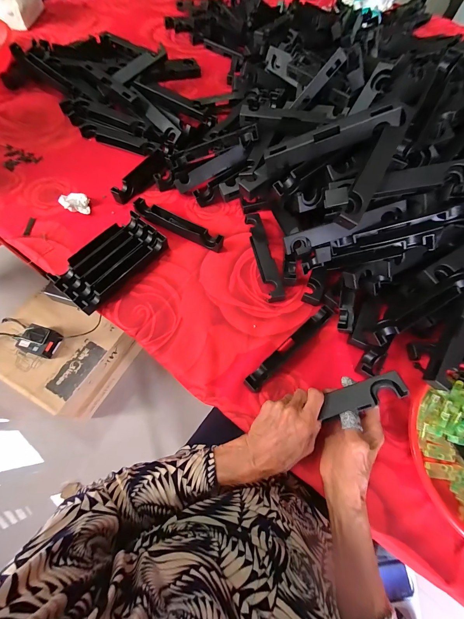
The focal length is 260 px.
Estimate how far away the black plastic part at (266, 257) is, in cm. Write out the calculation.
Edge pixels: (249, 213), (279, 301)
True size ≈ 18.1 cm
Size in pixels = √((279 - 249)² + (301 - 213)²) = 93 px
Depth = focal length · true size / size in pixels = 260 · 18.1 / 93 = 50.6 cm
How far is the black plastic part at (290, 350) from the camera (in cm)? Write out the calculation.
Edge pixels: (248, 388), (329, 308)
True size ≈ 18.8 cm
Size in pixels = √((329 - 248)² + (388 - 308)²) = 114 px
Depth = focal length · true size / size in pixels = 260 · 18.8 / 114 = 42.9 cm
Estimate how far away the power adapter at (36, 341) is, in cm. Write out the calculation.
Edge pixels: (15, 337), (56, 349)
True size ≈ 11.6 cm
Size in pixels = √((56 - 15)² + (349 - 337)²) = 43 px
Depth = focal length · true size / size in pixels = 260 · 11.6 / 43 = 70.1 cm
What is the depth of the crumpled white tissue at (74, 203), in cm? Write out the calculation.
Edge pixels: (58, 199), (90, 205)
True size ≈ 6.7 cm
Size in pixels = √((90 - 58)² + (205 - 199)²) = 33 px
Depth = focal length · true size / size in pixels = 260 · 6.7 / 33 = 52.8 cm
